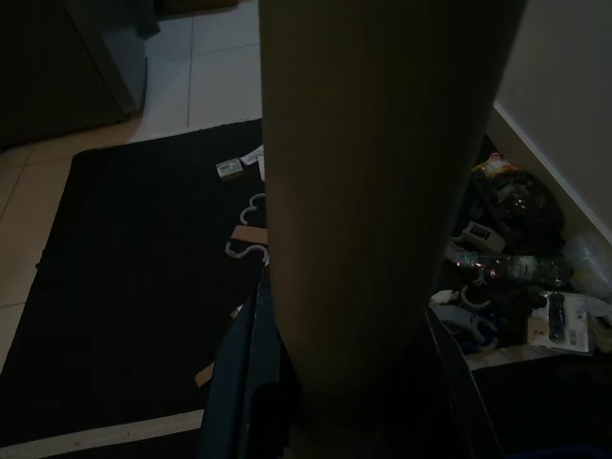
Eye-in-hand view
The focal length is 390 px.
- which farther the spot at (31, 267) or the spot at (326, 31): The spot at (31, 267)
- the spot at (19, 293) distance to camera: 86.6 cm
- Distance (the spot at (31, 267), the spot at (19, 293)): 6.9 cm
- the spot at (458, 249) observed depth: 80.0 cm
- range to the spot at (522, 222): 79.9 cm
- estimated depth of the spot at (15, 342): 78.7 cm
